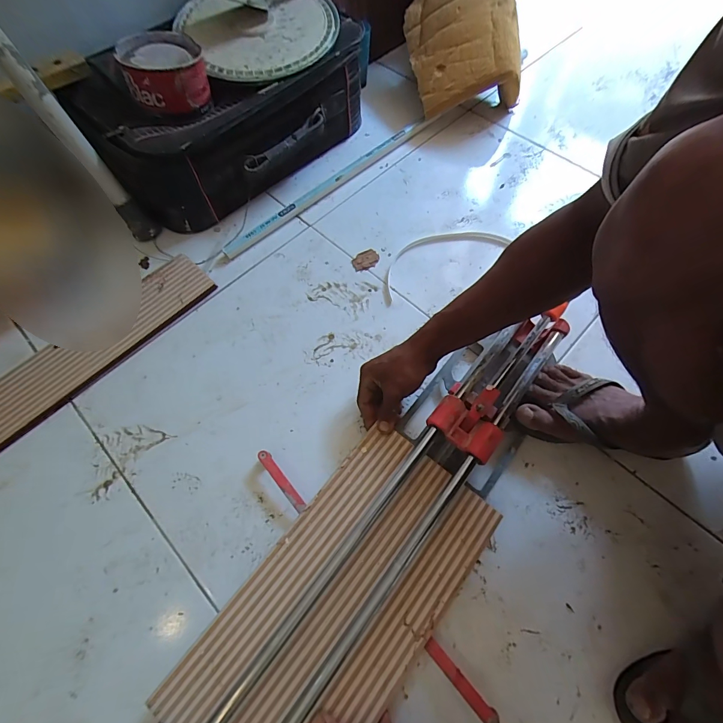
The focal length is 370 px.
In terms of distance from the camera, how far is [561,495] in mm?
497

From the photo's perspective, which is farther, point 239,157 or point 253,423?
point 239,157

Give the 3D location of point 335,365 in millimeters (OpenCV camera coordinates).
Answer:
(-42, 6, 586)

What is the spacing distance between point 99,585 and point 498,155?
1.021 metres

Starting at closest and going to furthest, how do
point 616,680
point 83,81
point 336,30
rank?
1. point 616,680
2. point 83,81
3. point 336,30

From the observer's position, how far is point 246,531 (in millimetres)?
484

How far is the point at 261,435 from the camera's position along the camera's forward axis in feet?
1.768

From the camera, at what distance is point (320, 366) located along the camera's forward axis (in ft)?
1.921

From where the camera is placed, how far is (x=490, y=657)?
0.425 m

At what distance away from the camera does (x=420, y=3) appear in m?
0.819

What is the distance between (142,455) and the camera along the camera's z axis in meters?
0.530

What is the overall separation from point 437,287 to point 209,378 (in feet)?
1.351

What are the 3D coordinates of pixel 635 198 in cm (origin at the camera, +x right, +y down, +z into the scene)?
(16.1, -9.6, 21.6)

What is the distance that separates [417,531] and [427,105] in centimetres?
84.2

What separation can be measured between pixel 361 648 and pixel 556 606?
238 mm

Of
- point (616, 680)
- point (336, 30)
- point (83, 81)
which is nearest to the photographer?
point (616, 680)

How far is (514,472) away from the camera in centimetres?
51.3

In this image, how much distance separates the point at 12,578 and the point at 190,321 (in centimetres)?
40.3

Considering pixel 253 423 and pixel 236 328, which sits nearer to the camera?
pixel 253 423

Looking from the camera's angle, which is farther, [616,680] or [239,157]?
[239,157]

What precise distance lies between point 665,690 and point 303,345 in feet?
1.963

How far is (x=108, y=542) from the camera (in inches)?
18.95

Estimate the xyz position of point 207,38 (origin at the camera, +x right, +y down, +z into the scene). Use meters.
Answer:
(-0.279, -0.585, 0.667)
